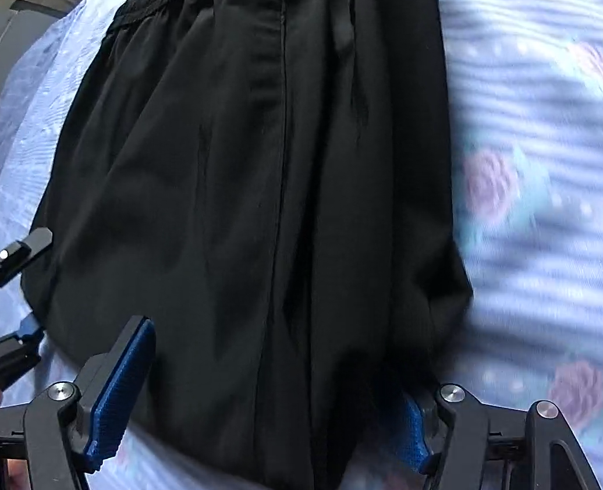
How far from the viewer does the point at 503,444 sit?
5.9cm

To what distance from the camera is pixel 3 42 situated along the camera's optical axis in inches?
37.35

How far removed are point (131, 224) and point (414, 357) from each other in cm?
13.1

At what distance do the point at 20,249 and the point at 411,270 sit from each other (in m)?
0.263

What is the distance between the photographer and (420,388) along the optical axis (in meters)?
0.076

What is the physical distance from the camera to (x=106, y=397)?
0.225 ft

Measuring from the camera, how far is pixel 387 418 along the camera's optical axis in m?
0.082

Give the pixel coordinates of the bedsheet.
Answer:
(585, 125)

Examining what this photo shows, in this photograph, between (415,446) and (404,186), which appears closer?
(415,446)

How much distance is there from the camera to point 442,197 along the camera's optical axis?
0.088 metres

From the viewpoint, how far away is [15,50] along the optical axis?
0.969 m

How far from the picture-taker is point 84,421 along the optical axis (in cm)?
5.9

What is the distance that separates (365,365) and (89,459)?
61 mm

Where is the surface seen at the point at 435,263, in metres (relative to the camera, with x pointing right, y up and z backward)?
(0.033, -0.005, -0.084)

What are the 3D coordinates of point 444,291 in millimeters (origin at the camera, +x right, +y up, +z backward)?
(36, -12, -86)

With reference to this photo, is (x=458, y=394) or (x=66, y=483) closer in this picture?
(x=66, y=483)

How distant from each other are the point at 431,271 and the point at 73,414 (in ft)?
0.293

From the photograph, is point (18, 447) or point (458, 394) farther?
point (458, 394)

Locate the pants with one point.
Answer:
(260,183)
